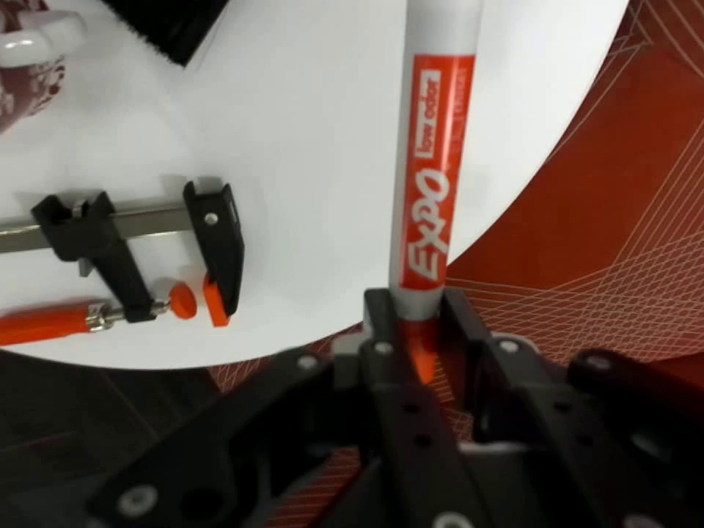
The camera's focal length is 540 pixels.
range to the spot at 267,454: 0.105 m.
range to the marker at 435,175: 0.142 m.
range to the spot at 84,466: 1.704 m.
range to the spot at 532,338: 0.807 m.
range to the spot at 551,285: 0.754 m.
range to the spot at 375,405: 0.099 m.
